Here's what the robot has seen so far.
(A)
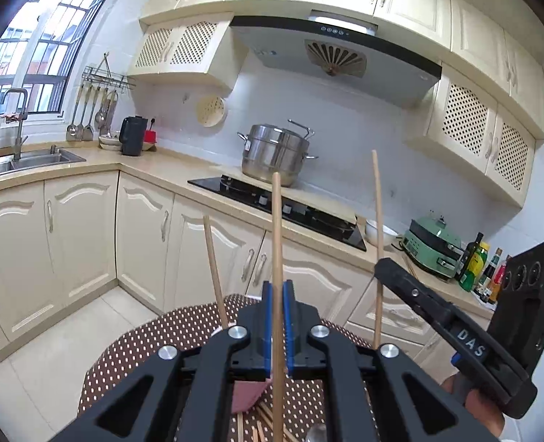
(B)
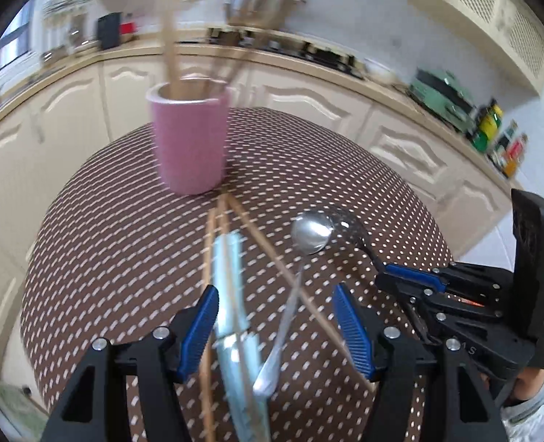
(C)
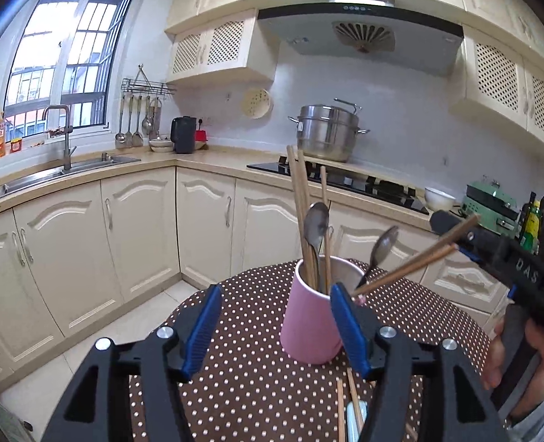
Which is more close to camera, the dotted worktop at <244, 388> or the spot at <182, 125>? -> dotted worktop at <244, 388>
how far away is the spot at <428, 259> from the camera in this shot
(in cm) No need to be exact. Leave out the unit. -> 12
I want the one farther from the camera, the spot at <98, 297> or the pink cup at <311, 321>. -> spot at <98, 297>
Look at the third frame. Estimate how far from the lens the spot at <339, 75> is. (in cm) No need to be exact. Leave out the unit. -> 106
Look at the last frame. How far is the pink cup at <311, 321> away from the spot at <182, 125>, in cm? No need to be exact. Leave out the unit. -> 130
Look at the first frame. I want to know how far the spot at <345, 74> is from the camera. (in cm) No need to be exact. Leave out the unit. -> 96
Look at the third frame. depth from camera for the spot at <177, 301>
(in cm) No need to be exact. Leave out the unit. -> 115
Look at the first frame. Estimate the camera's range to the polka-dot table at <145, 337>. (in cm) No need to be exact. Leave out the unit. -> 28
